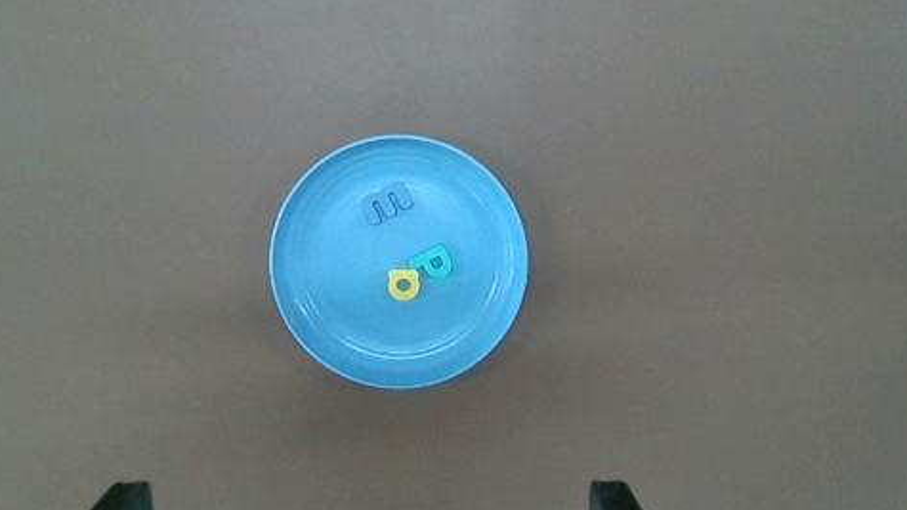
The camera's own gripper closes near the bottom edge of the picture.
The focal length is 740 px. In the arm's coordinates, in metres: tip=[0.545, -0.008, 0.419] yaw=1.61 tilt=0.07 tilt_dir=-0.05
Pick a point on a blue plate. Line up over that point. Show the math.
Blue plate: at (400, 249)
Spot straight below the gripper: (410, 214)
Gap right in the image ≈ -0.009 m
Gap up in the image ≈ -0.027 m
Image right, in the arm's axes = (cos(yaw), sin(yaw)) = (cos(1.61), sin(1.61)) = (-0.039, 0.999)
Image up, in the arm's axes = (-sin(yaw), cos(yaw)) = (-0.999, -0.039)
Move = gap right * image right + gap up * image up = -0.009 * (-0.039, 0.999) + (-0.027) * (-0.999, -0.039) = (0.027, -0.008) m
New position = tip + move = (0.545, -0.008) + (0.027, -0.008) = (0.572, -0.016) m
Length of the move = sqrt(0.027^2 + (-0.008)^2) = 0.028 m
Already lined up (within 0.02 m)? 0.028 >= 0.02, so no
